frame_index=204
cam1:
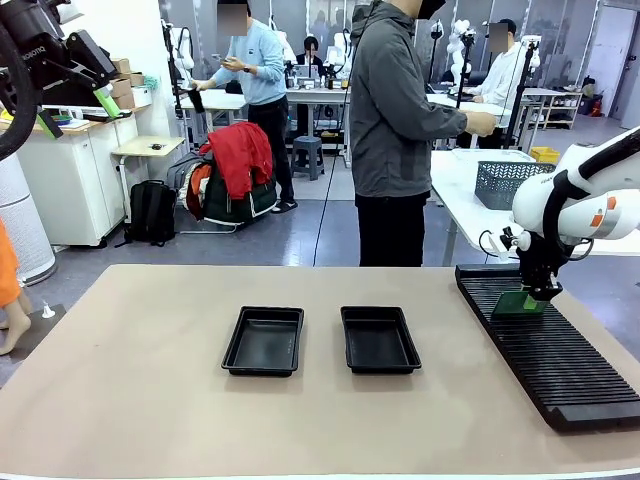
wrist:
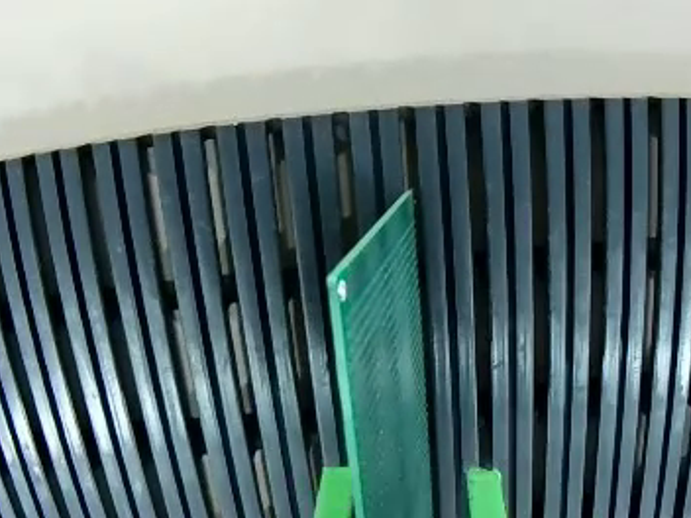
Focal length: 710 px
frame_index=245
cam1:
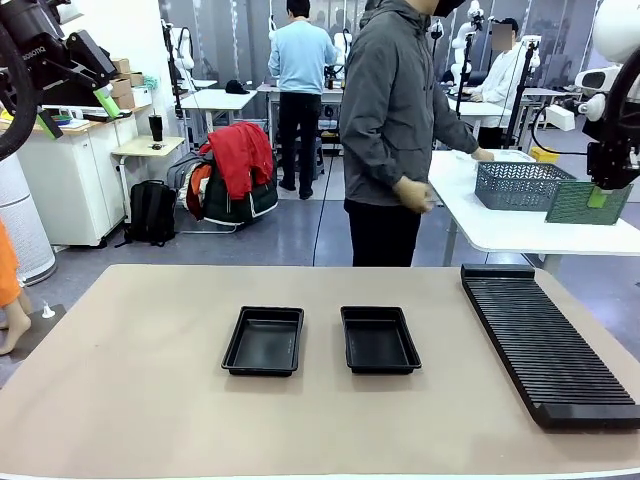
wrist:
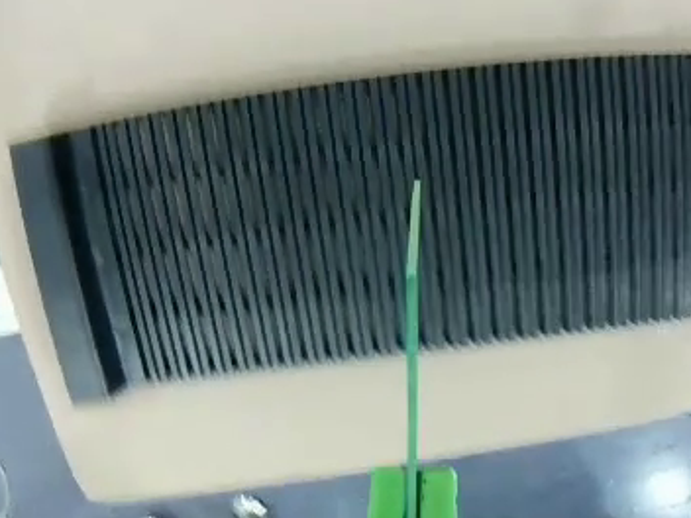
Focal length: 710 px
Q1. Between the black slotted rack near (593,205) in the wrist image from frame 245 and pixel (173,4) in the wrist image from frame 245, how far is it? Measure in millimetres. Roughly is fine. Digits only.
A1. 298

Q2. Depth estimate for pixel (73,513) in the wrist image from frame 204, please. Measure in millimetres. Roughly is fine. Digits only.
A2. 193

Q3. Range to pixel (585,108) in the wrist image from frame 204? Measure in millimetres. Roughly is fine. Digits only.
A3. 164

